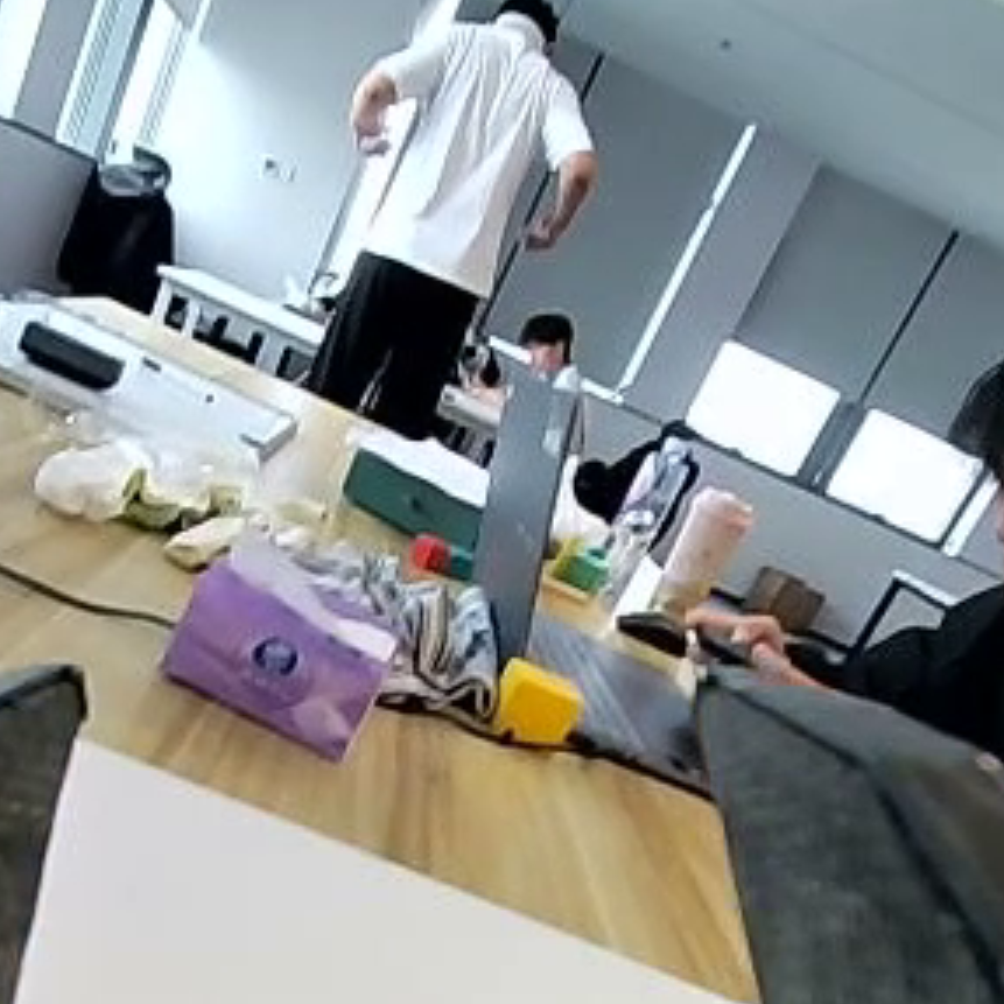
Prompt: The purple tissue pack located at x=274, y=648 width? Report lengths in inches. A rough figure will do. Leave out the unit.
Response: 4

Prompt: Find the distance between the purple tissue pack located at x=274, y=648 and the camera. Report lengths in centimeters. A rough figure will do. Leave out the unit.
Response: 53

